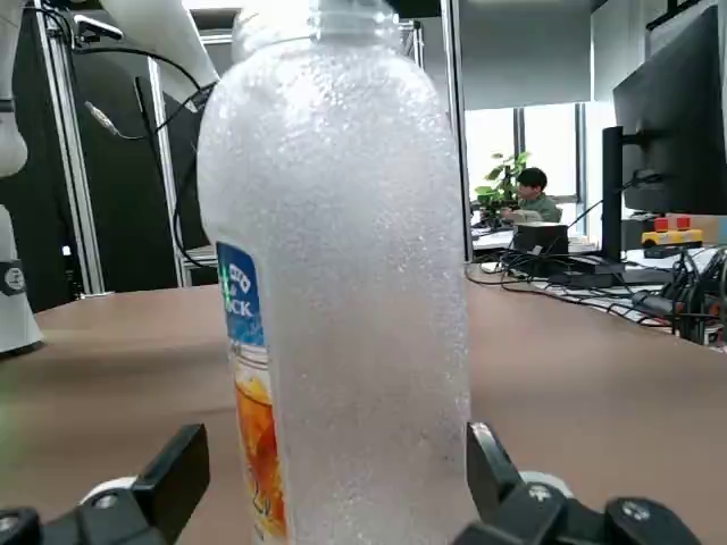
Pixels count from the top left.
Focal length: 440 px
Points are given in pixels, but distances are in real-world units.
Operator: The spot at pixel <272, 196> to the spot at pixel <181, 352>, how far?
Robot: 23.5 in
Operator: depth from camera for the spot at pixel <219, 323>
Robot: 31.8 in
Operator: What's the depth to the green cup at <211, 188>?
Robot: This image doesn't seem to have a green cup in it.
Operator: In three-dimensional space, how far apart are the bottle at <342, 285> and the spot at pixel <636, 298>?
Robot: 28.5 in
